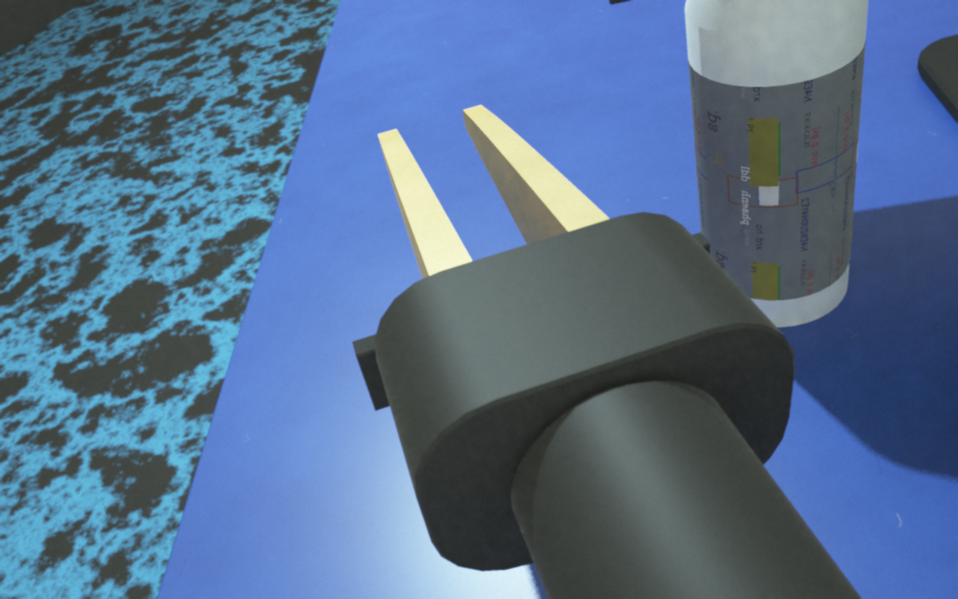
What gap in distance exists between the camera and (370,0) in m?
0.77

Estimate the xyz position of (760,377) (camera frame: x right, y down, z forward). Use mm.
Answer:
(56, 16, 164)

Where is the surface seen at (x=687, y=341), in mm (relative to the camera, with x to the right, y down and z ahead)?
(39, 8, 152)

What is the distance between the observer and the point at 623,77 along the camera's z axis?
53.8cm

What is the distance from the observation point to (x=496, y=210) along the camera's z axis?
45.5 cm

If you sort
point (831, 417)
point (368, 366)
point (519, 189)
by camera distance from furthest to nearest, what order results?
point (831, 417)
point (519, 189)
point (368, 366)

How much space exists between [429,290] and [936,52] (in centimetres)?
40.6

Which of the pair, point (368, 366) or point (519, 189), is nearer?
point (368, 366)

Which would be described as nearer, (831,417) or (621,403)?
(621,403)

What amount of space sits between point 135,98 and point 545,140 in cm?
256.4

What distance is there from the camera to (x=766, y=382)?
16.6 centimetres

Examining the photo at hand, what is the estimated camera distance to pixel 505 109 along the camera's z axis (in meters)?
0.54

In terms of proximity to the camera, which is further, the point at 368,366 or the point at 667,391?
the point at 368,366

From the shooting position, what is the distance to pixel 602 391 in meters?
0.15

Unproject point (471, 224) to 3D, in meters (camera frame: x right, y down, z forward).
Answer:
(-0.004, -0.041, 0.451)

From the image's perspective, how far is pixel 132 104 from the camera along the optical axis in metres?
2.67

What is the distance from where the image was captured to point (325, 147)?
0.56 m

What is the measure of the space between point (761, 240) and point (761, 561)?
21.5 cm

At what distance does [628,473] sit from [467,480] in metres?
0.04

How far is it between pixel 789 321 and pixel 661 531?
0.777 ft

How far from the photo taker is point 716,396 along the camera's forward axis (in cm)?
16.4

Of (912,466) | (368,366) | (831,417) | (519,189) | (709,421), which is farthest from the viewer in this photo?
(831,417)

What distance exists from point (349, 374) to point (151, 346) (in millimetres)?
1398
